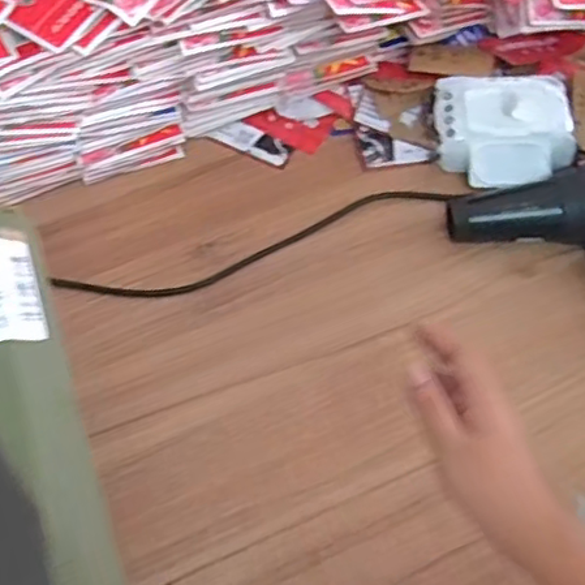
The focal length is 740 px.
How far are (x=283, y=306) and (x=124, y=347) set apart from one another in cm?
17.5

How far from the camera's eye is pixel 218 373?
739 mm

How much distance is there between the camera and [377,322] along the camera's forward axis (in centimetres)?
78.8

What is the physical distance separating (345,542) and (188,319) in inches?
10.03

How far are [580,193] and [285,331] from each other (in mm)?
332

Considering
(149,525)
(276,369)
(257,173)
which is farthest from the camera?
(257,173)

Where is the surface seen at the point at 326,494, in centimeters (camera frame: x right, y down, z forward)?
(2.9, 18.4, 70.5)

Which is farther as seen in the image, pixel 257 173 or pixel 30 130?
pixel 257 173

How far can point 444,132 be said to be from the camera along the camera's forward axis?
0.841 metres

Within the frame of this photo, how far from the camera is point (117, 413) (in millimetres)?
691

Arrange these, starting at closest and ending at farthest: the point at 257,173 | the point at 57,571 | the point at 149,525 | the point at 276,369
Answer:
the point at 57,571 → the point at 149,525 → the point at 276,369 → the point at 257,173

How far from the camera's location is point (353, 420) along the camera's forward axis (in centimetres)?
74.1

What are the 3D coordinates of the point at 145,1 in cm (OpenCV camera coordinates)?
(-13.4, -26.6, 64.4)

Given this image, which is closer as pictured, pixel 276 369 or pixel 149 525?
pixel 149 525

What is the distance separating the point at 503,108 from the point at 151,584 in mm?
603

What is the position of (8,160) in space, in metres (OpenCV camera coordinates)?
(-0.301, -0.139, 0.746)

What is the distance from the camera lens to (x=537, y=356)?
0.805 m

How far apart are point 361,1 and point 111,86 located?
0.278 m

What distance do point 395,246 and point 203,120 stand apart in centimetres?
26.1

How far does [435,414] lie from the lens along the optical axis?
1.551ft

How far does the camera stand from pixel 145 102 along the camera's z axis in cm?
77.5

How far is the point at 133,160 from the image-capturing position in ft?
2.727

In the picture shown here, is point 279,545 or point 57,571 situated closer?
point 57,571
